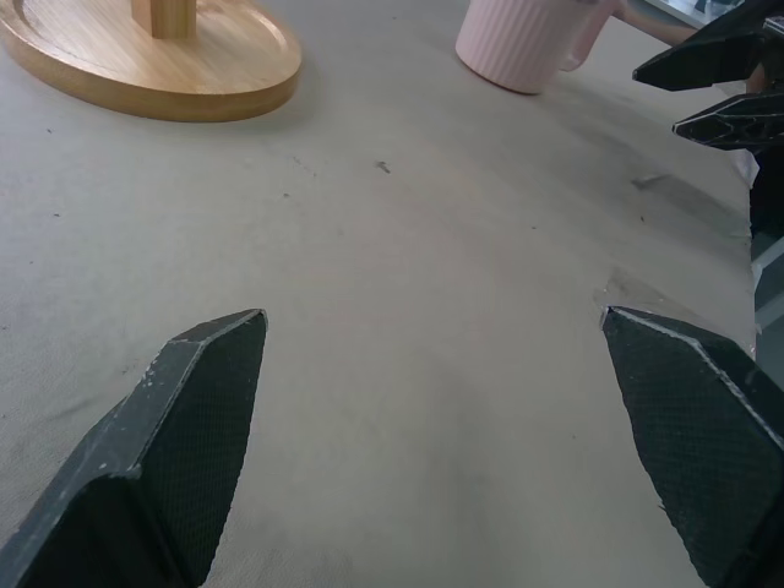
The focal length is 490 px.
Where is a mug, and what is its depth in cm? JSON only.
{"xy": [526, 42], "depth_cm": 29.9}
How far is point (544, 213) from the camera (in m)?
0.231
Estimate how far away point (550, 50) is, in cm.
30.5
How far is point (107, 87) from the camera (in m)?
0.180
